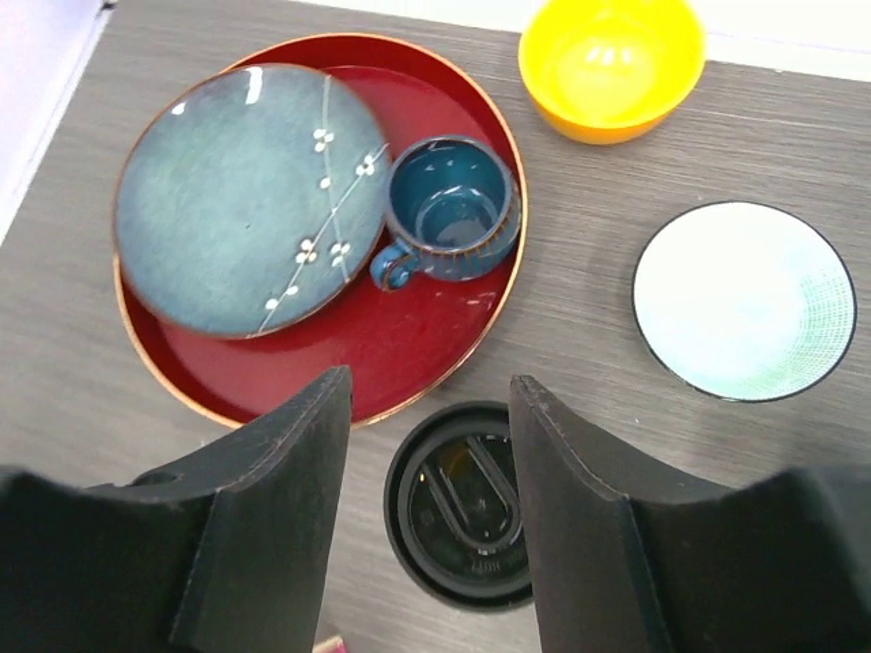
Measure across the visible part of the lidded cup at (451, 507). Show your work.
Physical span ~ 8.0 cm
Endpoints: (439, 413), (465, 606)
Apparent span = sqrt((465 - 439)**2 + (606 - 413)**2) = 195 px
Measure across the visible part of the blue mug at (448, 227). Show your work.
Physical span ~ 8.7 cm
Endpoints: (439, 278), (467, 137)
Apparent span = sqrt((467 - 439)**2 + (278 - 137)**2) = 144 px
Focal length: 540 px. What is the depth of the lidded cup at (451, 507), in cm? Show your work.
Depth = focal length * physical span / apparent span = 540 * 8.0 / 195 = 22.2 cm
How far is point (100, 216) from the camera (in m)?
0.433
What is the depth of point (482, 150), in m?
0.319
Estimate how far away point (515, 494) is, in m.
0.219
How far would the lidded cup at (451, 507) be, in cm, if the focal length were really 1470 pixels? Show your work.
Depth = focal length * physical span / apparent span = 1470 * 8.0 / 195 = 60.3 cm
